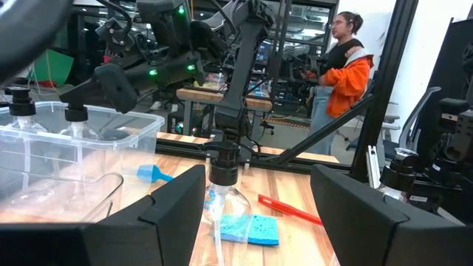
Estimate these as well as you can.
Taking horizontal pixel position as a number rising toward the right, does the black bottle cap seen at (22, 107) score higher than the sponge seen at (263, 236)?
No
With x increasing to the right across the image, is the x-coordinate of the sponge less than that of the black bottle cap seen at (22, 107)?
No
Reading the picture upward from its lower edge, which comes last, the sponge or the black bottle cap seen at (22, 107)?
The black bottle cap
